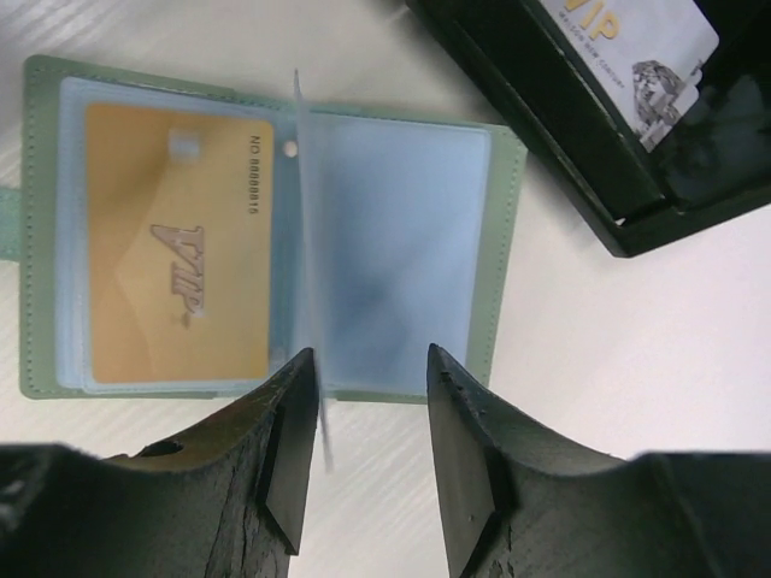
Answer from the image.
1. Along whichever side is longest, how long is the gold card?
8.6 centimetres.
2. The gold card at (181, 181) from the card holder at (383, 249), distance?
7.1 centimetres.
3. Planning a pinch grasp on the gold card: how wide is it?
5.5 centimetres.
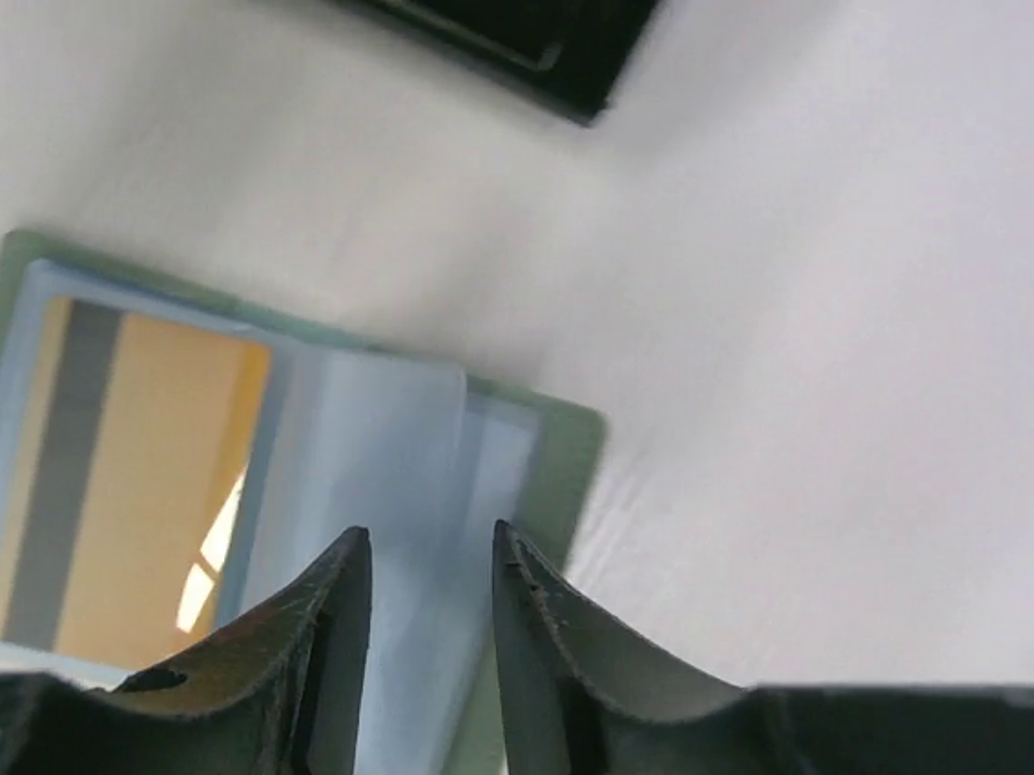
4. Along whichever side is longest, how long is the tan-orange credit card?
8.6 centimetres.
5. Planning a pinch grasp on the tan-orange credit card: how wide is it?
5.5 centimetres.
